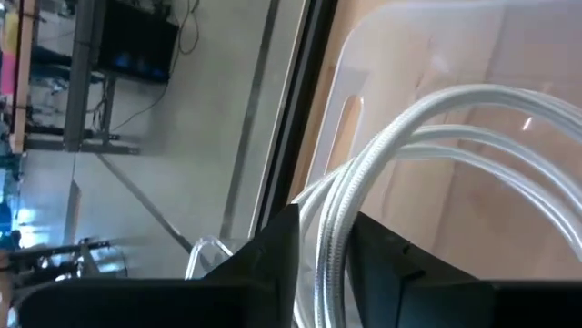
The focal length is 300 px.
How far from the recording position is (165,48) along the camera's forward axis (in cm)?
225.7

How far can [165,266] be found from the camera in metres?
2.291

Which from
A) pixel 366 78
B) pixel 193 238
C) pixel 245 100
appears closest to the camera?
pixel 366 78

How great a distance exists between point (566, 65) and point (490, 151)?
5.6cm

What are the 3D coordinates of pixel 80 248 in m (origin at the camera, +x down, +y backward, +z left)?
(0.838, -2.999, 2.195)

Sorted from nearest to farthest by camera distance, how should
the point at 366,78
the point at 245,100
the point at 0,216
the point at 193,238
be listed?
the point at 366,78 < the point at 245,100 < the point at 193,238 < the point at 0,216

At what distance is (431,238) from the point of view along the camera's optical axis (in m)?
0.198

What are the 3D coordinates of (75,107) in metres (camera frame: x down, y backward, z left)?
(-0.437, -2.174, 1.625)

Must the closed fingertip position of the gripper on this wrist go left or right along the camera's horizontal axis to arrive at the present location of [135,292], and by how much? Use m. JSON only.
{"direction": "left", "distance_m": 0.029}

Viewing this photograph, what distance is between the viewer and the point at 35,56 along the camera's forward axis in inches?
84.34

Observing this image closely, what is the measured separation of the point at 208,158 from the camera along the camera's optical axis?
6.353 ft

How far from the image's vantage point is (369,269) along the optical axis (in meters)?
0.076

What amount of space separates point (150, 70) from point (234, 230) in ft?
4.696

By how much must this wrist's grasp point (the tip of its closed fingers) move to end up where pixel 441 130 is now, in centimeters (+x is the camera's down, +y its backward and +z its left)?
(-3.6, -2.8, -5.9)

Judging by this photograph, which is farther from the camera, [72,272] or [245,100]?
[72,272]

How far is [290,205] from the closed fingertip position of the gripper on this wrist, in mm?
13

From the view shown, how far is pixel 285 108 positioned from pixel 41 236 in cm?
627.2

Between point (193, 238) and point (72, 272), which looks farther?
point (72, 272)

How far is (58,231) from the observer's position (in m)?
4.303

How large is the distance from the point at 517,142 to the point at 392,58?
0.101 metres

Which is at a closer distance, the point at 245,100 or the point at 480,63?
the point at 480,63

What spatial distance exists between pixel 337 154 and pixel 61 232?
17.520ft

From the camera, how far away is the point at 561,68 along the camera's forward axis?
157 mm

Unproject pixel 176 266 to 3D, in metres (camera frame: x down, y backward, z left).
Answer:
(0.737, -2.169, 0.865)

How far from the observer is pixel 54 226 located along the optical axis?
448.0 centimetres

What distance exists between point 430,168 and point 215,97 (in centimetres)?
186.2

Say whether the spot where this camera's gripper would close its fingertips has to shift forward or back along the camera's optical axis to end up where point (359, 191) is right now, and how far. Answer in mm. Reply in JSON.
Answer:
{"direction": "back", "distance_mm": 21}
